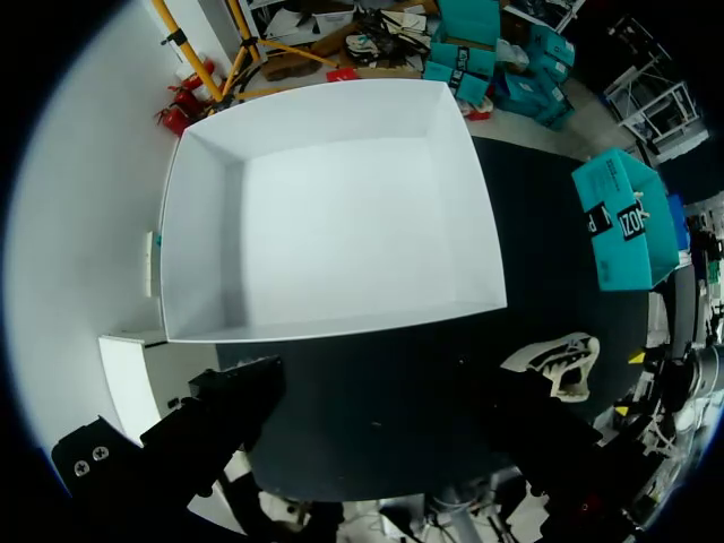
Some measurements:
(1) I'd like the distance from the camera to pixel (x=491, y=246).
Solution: Roughly 8.9 inches.
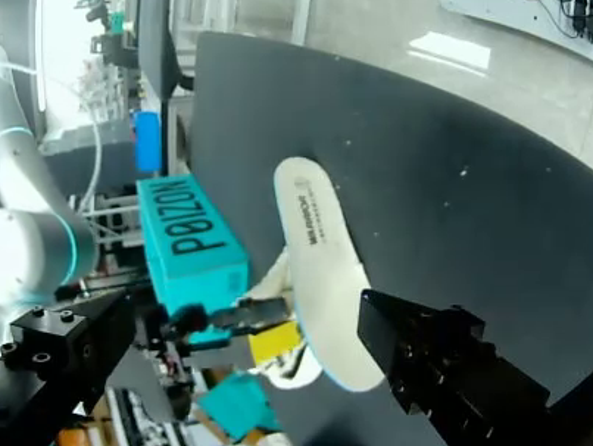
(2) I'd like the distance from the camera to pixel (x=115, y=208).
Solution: Roughly 142.7 inches.
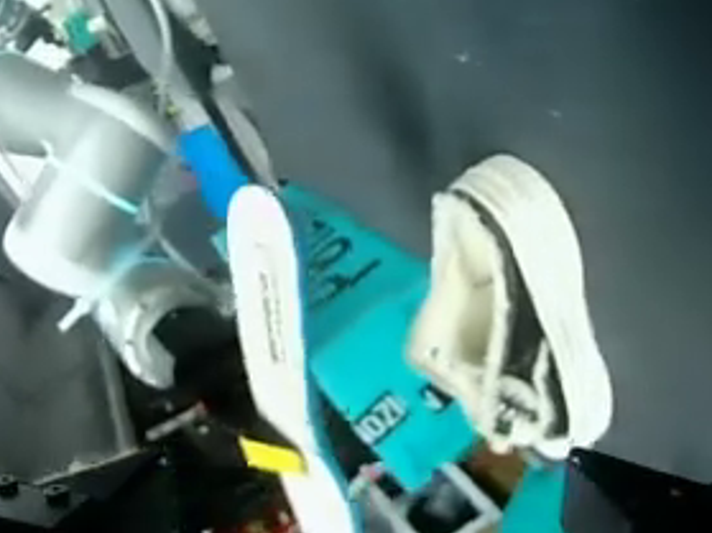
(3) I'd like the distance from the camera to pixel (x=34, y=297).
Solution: Roughly 173.7 inches.
